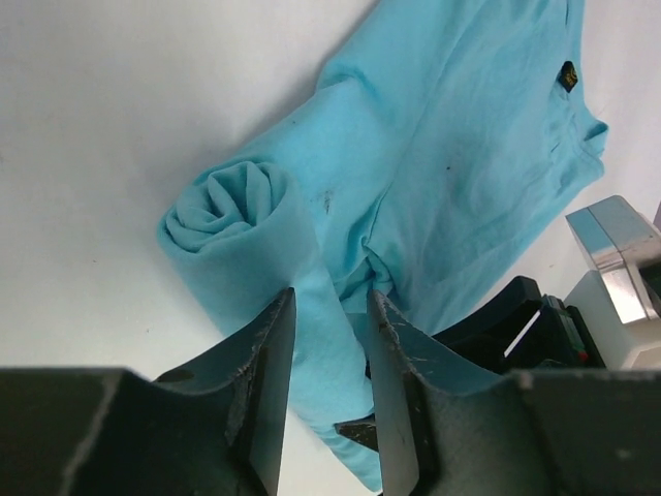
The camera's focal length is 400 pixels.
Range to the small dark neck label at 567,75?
approx. 28.5 centimeters
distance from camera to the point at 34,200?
approx. 13.0 centimeters
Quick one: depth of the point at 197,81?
approx. 14.8 centimeters
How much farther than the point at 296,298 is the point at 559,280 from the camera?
approx. 24.4 centimeters
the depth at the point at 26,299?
approx. 13.7 centimeters
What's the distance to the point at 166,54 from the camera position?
approx. 14.0 centimeters
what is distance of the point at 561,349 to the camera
approx. 18.5 centimeters
